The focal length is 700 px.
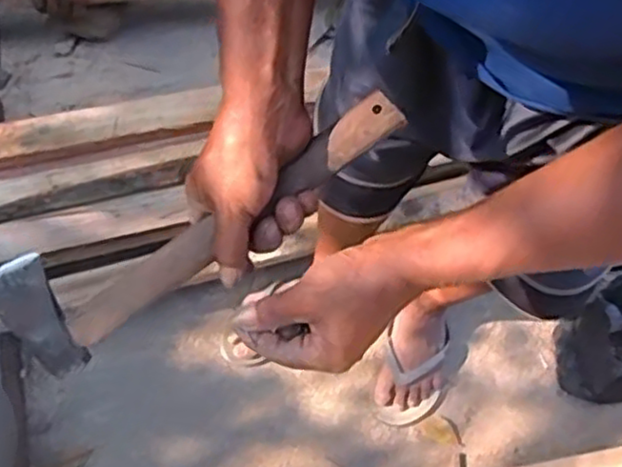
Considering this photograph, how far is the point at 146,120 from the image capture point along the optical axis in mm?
1094

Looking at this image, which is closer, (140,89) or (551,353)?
(551,353)

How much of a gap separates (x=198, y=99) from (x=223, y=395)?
48.2 centimetres

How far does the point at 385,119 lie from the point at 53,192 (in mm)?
721

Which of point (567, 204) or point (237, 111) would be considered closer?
point (567, 204)

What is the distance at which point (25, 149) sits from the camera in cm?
107.0

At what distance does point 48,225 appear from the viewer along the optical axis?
41.70 inches

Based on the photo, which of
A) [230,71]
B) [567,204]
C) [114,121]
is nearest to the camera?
[567,204]

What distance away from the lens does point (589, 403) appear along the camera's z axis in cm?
116.2

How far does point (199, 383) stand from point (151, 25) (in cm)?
74.4

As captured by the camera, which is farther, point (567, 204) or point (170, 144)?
point (170, 144)

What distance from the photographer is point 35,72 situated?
1.398 meters

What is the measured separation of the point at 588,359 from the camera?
1.119m

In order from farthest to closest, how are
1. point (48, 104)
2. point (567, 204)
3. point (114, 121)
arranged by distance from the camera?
1. point (48, 104)
2. point (114, 121)
3. point (567, 204)

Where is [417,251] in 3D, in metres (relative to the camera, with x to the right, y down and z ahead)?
(0.070, 0.012, 0.456)

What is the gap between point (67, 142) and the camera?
1077mm

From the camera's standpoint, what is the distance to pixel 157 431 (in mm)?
1126

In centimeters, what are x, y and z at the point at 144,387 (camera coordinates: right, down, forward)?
(-27.6, 25.5, 116.0)

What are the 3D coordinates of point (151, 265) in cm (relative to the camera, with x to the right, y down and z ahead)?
(-12.0, 2.4, 52.6)

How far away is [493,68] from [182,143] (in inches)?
25.52

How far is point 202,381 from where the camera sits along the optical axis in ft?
3.816

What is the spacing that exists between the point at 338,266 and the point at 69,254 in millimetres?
722

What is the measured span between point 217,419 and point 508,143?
722 millimetres
